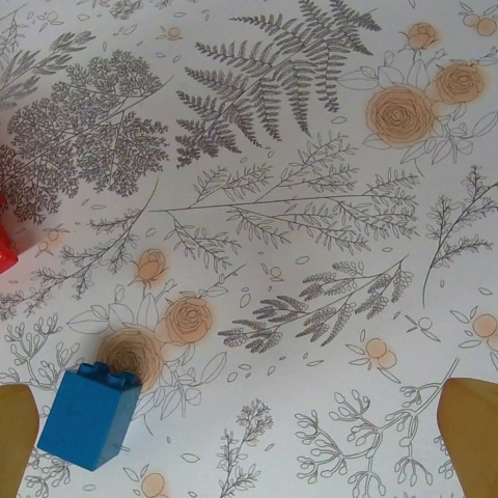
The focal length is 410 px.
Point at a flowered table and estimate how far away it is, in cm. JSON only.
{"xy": [313, 156], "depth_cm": 24.4}
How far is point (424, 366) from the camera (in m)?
0.211
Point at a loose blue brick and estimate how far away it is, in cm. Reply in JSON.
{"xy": [92, 415], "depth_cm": 19.5}
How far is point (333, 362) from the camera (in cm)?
21.7
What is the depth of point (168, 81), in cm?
26.8
